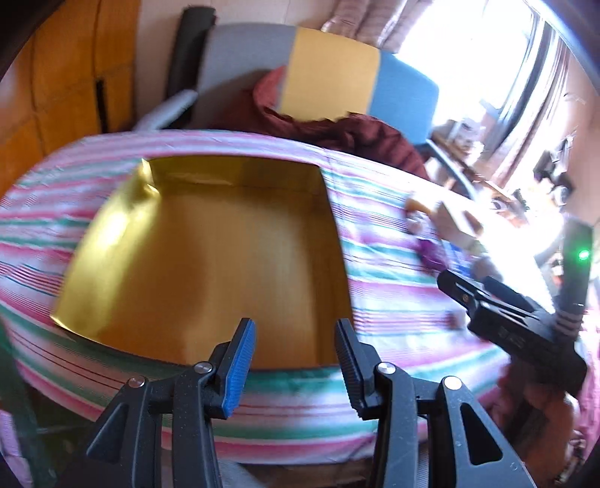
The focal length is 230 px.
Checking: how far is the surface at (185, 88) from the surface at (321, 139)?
Going straight from the surface at (185, 88) to the surface at (321, 139) covers 70.5cm.
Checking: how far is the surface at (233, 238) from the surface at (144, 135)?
Going straight from the surface at (233, 238) to the surface at (144, 135) covers 42.4cm.
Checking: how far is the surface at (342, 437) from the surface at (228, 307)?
Going straight from the surface at (342, 437) to the surface at (228, 307) covers 17.1cm.
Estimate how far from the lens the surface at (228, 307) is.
The distance from the camera to the surface at (228, 307) is 22.4cm.
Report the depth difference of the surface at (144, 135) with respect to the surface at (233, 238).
The extra depth of the surface at (144, 135) over the surface at (233, 238) is 13.3cm.
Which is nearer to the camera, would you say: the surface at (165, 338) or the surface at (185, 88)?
The surface at (165, 338) and the surface at (185, 88) differ in depth, and the closer of them is the surface at (165, 338).
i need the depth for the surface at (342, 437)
From the viewpoint of this photo, the surface at (342, 437) is 16.5cm away.
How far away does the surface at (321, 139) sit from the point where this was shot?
The surface at (321, 139) has a depth from the camera of 69.2cm.
